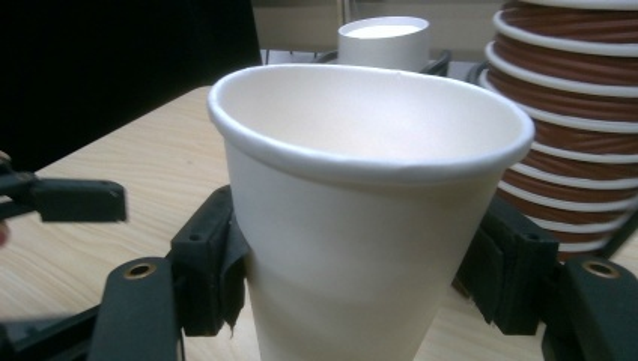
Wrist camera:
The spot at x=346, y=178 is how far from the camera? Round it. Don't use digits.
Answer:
five centimetres
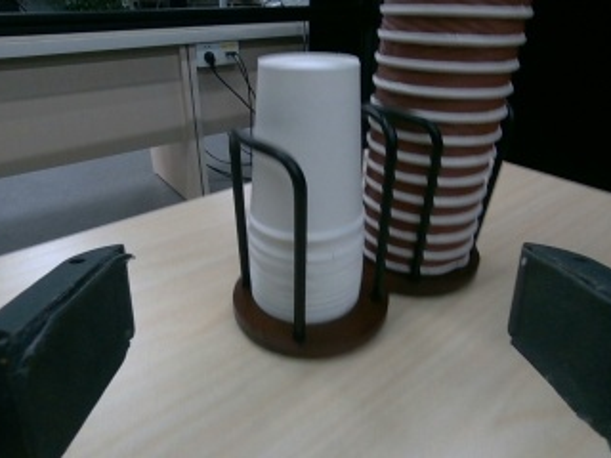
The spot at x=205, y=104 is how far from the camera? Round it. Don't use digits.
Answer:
one hundred sixty centimetres
